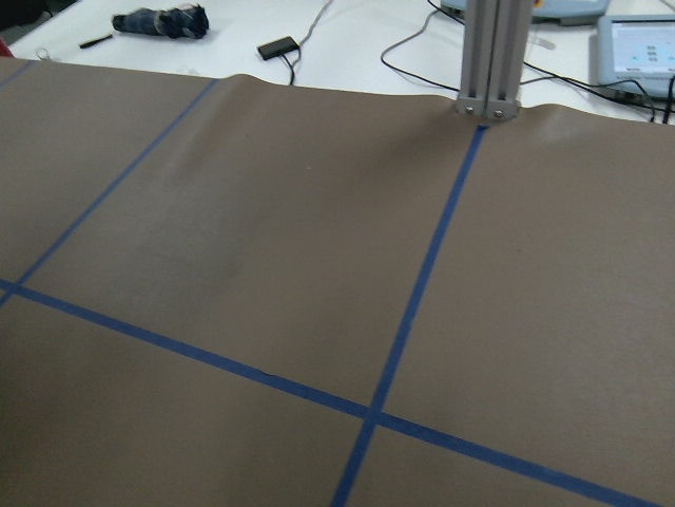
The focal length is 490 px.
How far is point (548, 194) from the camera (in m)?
0.48
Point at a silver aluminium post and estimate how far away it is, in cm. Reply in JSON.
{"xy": [487, 63], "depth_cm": 51.5}
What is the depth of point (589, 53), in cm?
79.6
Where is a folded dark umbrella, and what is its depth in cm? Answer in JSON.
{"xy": [161, 21], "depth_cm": 105.6}
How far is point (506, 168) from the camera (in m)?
0.51
